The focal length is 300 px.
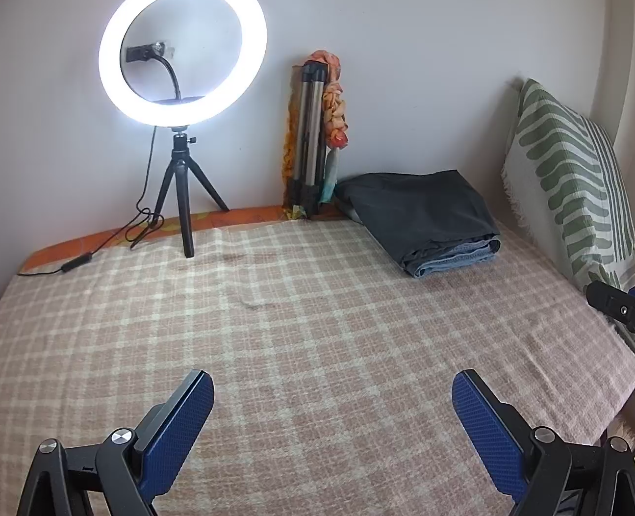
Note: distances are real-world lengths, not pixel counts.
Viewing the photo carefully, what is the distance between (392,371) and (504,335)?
0.190 m

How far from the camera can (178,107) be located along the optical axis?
0.387m

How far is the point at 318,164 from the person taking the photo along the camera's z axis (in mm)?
536

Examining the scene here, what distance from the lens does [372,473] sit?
8.42 inches

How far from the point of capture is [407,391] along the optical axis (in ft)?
0.943

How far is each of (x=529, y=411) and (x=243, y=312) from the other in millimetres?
378

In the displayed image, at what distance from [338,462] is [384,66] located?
647 mm

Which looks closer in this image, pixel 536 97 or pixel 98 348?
pixel 98 348

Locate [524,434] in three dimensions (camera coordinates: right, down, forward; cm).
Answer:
(5.7, 4.7, 5.8)

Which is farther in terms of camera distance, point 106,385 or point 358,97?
point 358,97

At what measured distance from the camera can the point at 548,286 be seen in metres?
0.477

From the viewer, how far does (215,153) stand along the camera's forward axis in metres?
0.526

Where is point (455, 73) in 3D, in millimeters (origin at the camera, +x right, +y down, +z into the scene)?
(304, -434, 547)

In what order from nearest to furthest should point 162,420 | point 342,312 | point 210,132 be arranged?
point 162,420, point 342,312, point 210,132

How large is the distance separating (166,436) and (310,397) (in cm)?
23.2

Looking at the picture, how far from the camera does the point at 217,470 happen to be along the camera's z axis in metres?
0.206

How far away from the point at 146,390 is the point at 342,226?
430 mm

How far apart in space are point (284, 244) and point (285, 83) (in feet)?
0.979

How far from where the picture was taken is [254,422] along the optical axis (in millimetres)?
250

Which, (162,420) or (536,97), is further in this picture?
(536,97)

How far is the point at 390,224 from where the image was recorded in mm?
462

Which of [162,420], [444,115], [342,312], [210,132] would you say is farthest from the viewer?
[444,115]

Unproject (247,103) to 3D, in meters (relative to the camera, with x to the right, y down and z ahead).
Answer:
(-0.129, -0.283, 0.489)
